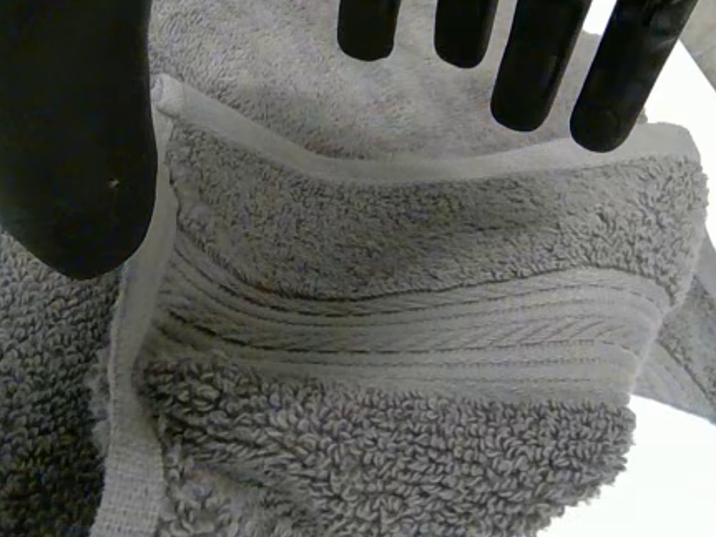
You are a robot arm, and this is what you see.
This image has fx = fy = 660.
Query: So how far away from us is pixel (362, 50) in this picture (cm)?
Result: 16.4
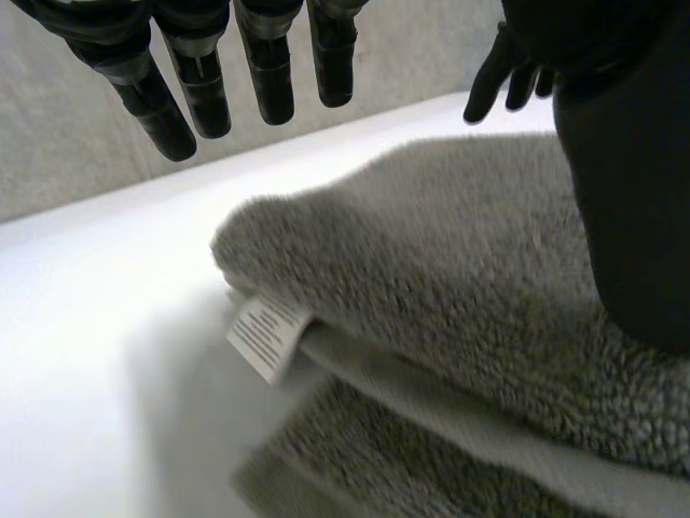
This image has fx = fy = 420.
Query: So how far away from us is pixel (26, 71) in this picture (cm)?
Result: 51.6
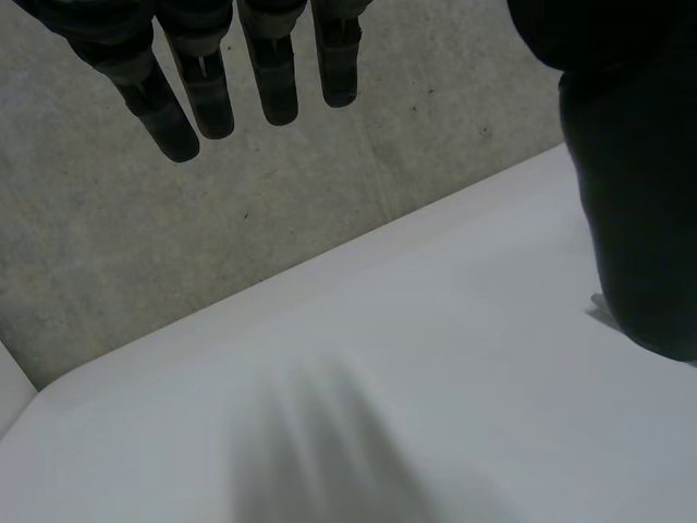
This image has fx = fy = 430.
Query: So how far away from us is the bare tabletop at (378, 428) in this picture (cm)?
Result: 24.7
